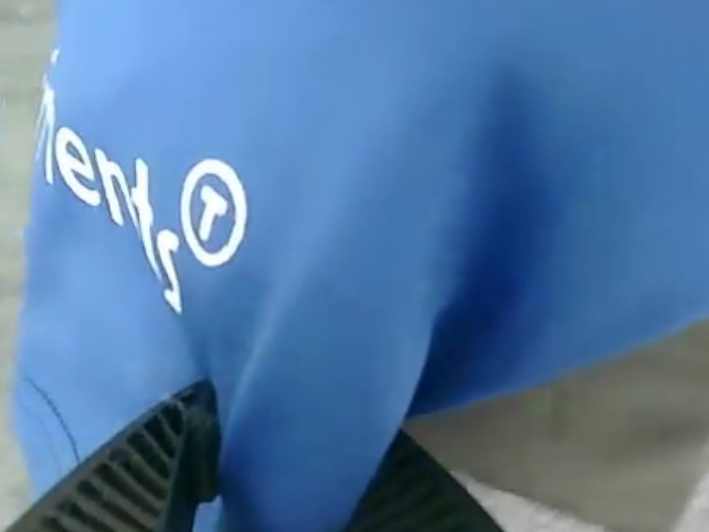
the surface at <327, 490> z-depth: 4.4 inches
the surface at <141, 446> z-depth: 4.4 inches
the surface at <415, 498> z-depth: 4.0 inches
